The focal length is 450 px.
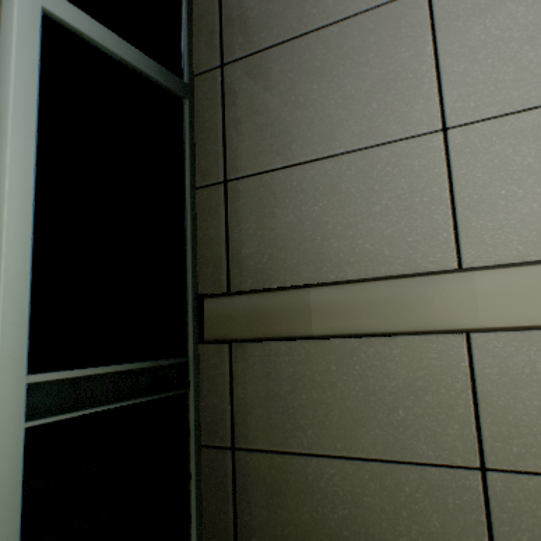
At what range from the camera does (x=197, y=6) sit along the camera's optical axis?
6.20 ft

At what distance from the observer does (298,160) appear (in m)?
1.57

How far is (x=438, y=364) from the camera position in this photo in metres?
1.28

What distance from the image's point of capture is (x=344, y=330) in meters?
1.38

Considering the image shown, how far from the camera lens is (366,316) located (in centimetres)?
135

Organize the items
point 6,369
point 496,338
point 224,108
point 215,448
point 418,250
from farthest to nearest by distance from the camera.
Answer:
point 224,108, point 215,448, point 418,250, point 496,338, point 6,369

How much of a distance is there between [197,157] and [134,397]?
942mm

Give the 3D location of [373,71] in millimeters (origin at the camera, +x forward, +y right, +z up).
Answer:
(1457, 350, 665)

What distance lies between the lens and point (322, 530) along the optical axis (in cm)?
141

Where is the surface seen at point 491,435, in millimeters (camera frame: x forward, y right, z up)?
(1195, 600, -444)

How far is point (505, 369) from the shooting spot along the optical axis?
1.19 meters

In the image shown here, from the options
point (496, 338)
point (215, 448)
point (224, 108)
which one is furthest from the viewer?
point (224, 108)

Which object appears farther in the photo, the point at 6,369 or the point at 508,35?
the point at 508,35

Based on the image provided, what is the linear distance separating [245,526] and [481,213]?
127 centimetres

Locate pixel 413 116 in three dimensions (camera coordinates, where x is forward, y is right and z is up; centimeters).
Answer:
(138, 45, 49)

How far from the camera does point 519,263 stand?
115cm

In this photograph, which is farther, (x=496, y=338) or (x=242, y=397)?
(x=242, y=397)

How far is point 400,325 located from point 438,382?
19cm

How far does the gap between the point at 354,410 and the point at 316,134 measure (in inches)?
36.5

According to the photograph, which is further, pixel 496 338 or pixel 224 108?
pixel 224 108

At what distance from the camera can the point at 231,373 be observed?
1.64 m

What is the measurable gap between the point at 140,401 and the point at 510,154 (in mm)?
1356

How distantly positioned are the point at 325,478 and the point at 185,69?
163cm
